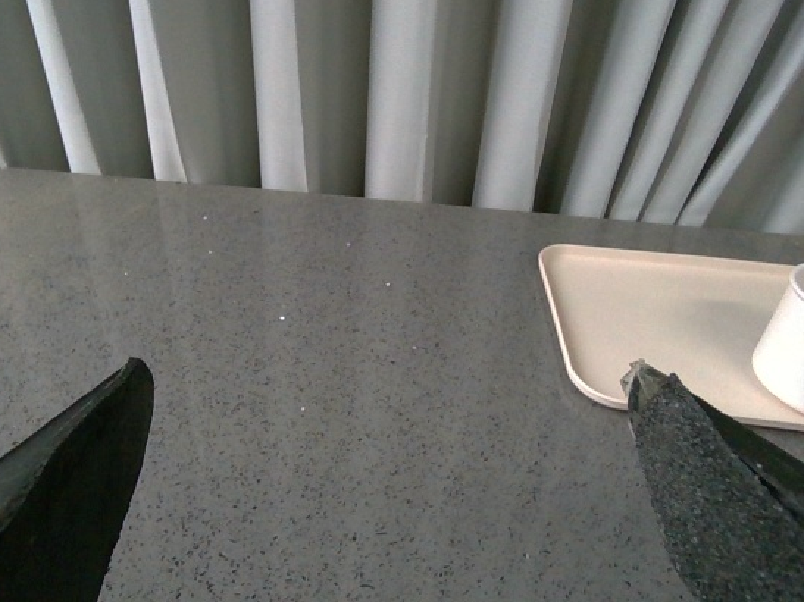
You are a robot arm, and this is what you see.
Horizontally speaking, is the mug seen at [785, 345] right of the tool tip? Yes.
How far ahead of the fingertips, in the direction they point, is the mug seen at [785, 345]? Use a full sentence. Along the gripper's pointing direction, the mug seen at [785, 345] lies ahead of the fingertips by 0.238 m.
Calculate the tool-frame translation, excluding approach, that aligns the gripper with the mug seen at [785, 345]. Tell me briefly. The gripper should go 0.304 m right and 0.182 m down.
